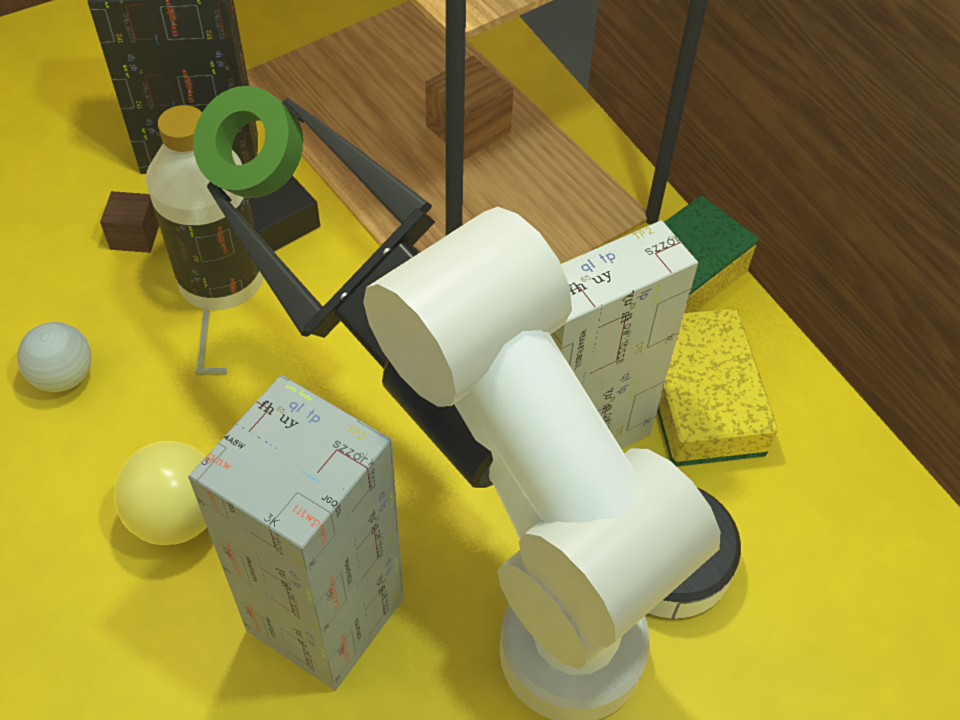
In this image, the depth of point <846, 446> is roughly 0.81 m.
Between the sponge located at <714, 393> and the cube located at <479, 106>, the object deeper in the scene is the cube.
The camera depth at point <506, 542> is 0.77 m.
Measured from the camera, the ball located at <54, 357> is 0.79 m away.
When point <546, 171> and point <765, 244> are compared by camera distance, the farther is point <765, 244>.
